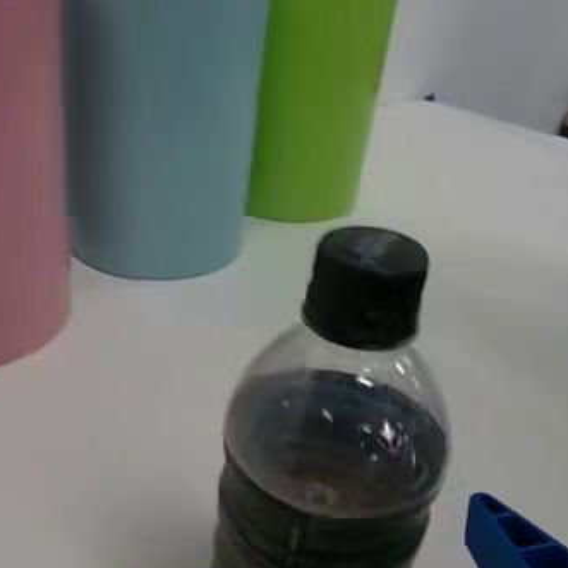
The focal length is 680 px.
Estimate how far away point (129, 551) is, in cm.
31.4
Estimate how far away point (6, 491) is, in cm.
34.3
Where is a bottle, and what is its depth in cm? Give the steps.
Location: (326, 515)
Opposite edges: (221, 468), (440, 489)
Span in pixels = √((440 - 221)² + (489 - 468)²) = 220 px
Actual span ≈ 6.5 cm
Distance = focal length · actual span / span in pixels = 680 · 6.5 / 220 = 20.1 cm
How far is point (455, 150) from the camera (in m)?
0.873
